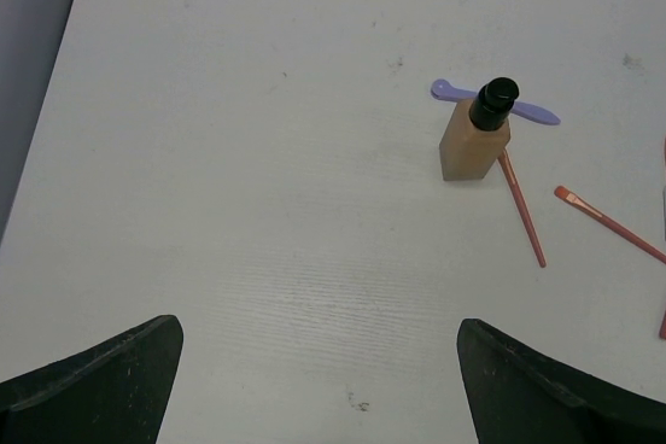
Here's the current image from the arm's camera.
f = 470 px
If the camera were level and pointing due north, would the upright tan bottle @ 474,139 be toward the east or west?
east
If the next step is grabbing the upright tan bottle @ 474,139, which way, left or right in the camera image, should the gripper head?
right
